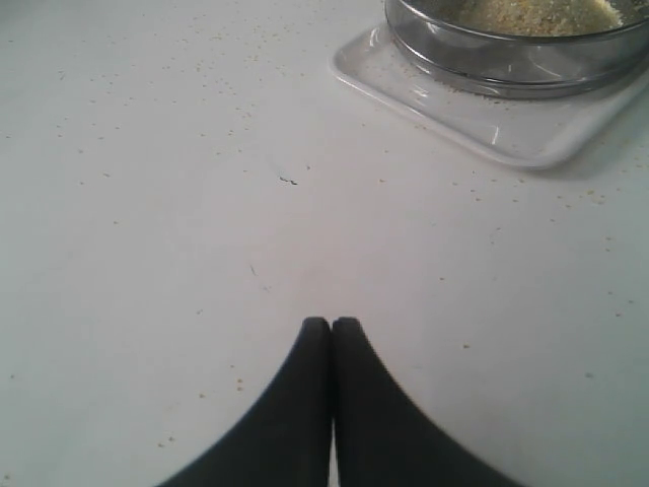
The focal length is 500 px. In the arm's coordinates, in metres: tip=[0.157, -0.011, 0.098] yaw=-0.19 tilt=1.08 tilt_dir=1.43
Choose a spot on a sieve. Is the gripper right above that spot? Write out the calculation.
Sieve: pixel (506, 62)
Going straight down, the gripper lands at: (345, 470)
Error right in the picture ~ 0.108 m
Error up in the picture ~ 0.228 m
Picture right, in the arm's axes = (cos(yaw), sin(yaw)) = (cos(-0.19), sin(-0.19)) = (0.982, -0.189)
Picture up, in the arm's axes = (-sin(yaw), cos(yaw)) = (0.189, 0.982)
Move = error right * picture right + error up * picture up = 0.108 * (0.982, -0.189) + 0.228 * (0.189, 0.982) = (0.149, 0.203) m
Target = tip + move = (0.157, -0.011) + (0.149, 0.203) = (0.306, 0.192) m
Length of the move = sqrt(0.149**2 + 0.203**2) = 0.252 m
Lined up (within 0.02 m)? 0.252 >= 0.02, so no
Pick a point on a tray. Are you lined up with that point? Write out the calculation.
Tray: pixel (488, 127)
Going straight down, the gripper lands at: (345, 470)
Error right in the picture ~ 0.096 m
Error up in the picture ~ 0.204 m
Picture right, in the arm's axes = (cos(yaw), sin(yaw)) = (cos(-0.19), sin(-0.19)) = (0.982, -0.189)
Picture up, in the arm's axes = (-sin(yaw), cos(yaw)) = (0.189, 0.982)
Move = error right * picture right + error up * picture up = 0.096 * (0.982, -0.189) + 0.204 * (0.189, 0.982) = (0.133, 0.182) m
Target = tip + move = (0.157, -0.011) + (0.133, 0.182) = (0.290, 0.171) m
Length of the move = sqrt(0.133**2 + 0.182**2) = 0.225 m
Lined up (within 0.02 m)? 0.225 >= 0.02, so no
